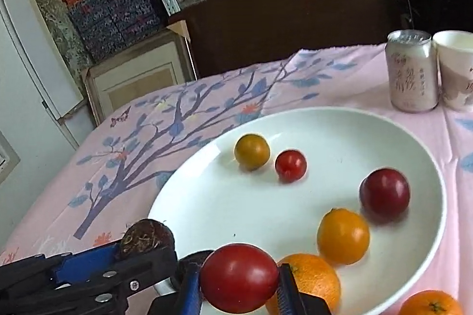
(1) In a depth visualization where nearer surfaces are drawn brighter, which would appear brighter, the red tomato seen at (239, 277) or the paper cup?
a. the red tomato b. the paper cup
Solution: a
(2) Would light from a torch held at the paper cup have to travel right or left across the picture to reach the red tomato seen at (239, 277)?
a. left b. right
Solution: a
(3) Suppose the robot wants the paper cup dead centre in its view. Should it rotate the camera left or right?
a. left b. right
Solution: b
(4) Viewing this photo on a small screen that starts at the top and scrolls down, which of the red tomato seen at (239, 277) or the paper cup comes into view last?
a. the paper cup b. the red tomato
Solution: b
